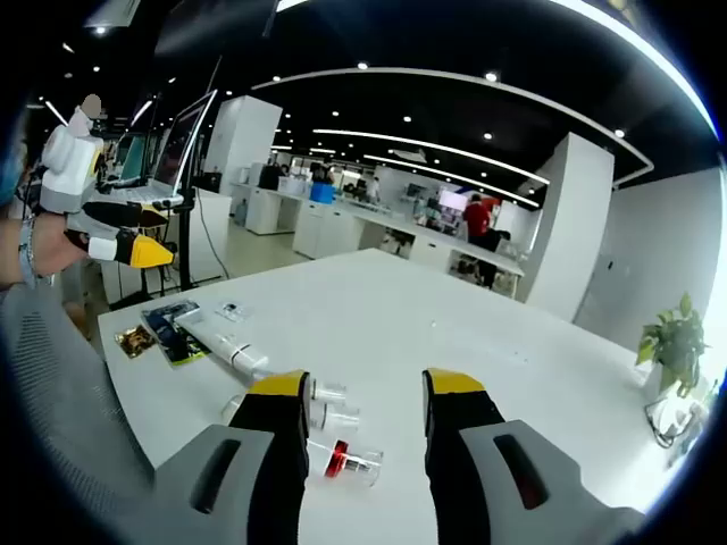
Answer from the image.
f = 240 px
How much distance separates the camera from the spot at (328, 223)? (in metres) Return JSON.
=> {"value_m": 2.883}
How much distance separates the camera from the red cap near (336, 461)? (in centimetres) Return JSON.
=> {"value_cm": 16.9}
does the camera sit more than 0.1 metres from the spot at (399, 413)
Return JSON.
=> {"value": true}
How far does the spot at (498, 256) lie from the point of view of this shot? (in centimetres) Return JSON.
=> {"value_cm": 289.7}
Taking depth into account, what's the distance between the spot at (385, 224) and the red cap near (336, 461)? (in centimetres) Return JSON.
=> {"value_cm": 258.1}
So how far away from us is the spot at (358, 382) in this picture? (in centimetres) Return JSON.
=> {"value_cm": 32.8}
